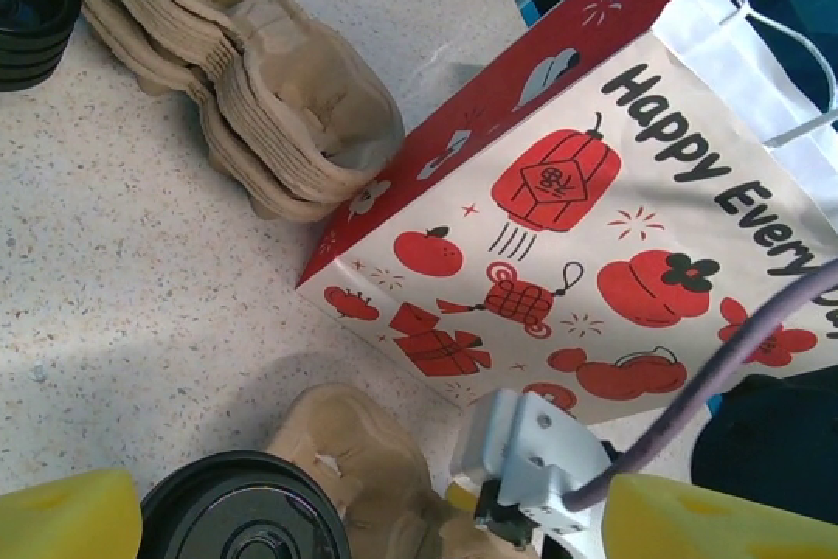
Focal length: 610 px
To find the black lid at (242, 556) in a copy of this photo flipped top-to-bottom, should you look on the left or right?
left
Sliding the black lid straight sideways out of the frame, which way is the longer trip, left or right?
right
